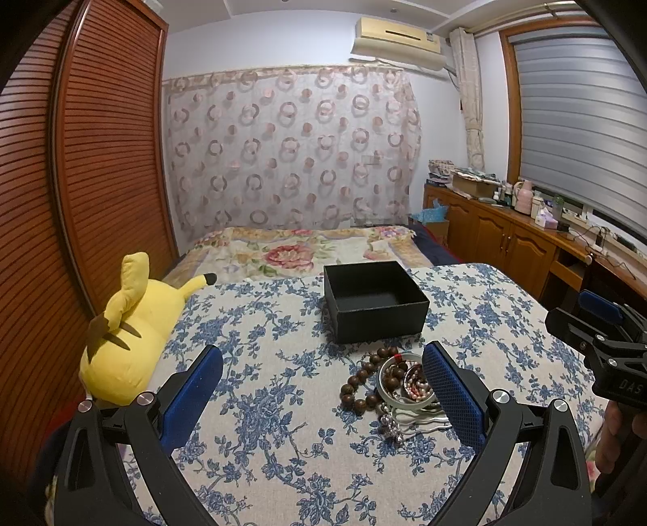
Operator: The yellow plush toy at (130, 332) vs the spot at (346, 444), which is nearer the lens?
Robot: Should be the spot at (346, 444).
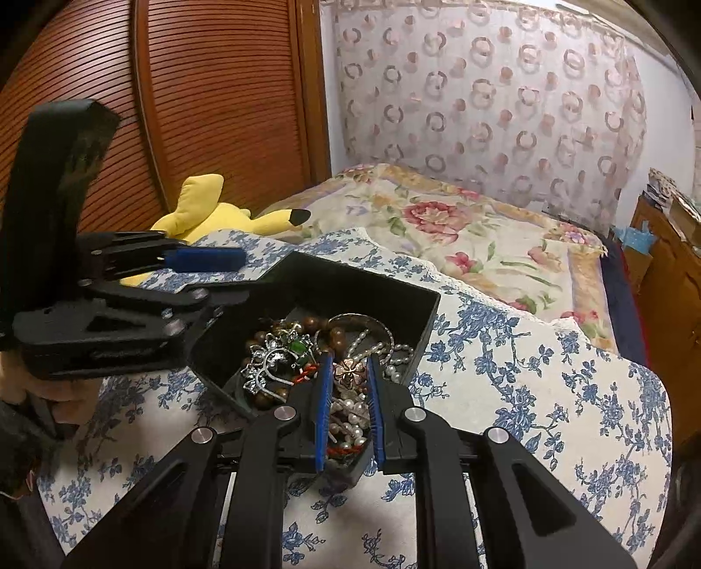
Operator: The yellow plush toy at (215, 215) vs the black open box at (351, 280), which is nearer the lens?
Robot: Should be the black open box.
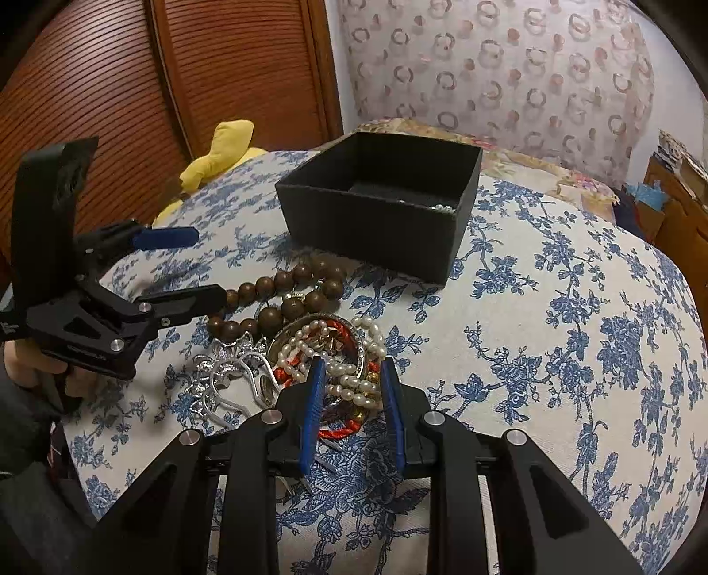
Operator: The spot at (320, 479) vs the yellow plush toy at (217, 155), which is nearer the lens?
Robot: Should be the spot at (320, 479).
